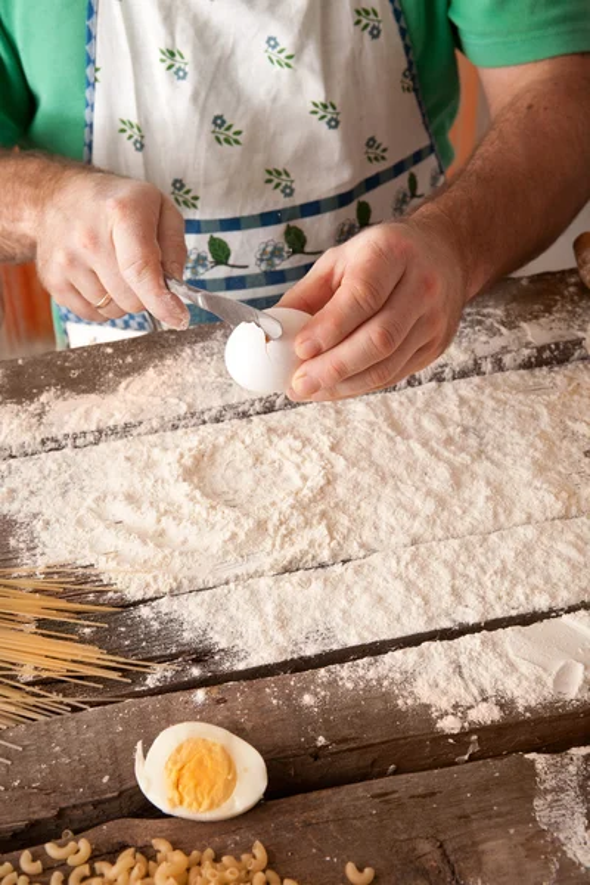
the hard boiled egg half at (201, 773) or the surface at (149, 491) nearer to camera
the hard boiled egg half at (201, 773)
how far away is the hard boiled egg half at (201, 773) from the surface at (322, 331)
Give it in centimeters. No need to be exact.
~23 cm
dist the surface at (269, 735) to the surface at (149, 491)? Give it in centimeters. No need to be exact.
~18 cm
distance from camera to the surface at (269, 735)? Give it in centimeters. No need to be exact.
~67 cm
What distance is the surface at (83, 475) from the camera at? Give it in centimeters. No need to be exact.
~81 cm
I want to know how far the surface at (322, 331) is from the camera. Give it in centimeters. No need to be exact.
~73 cm
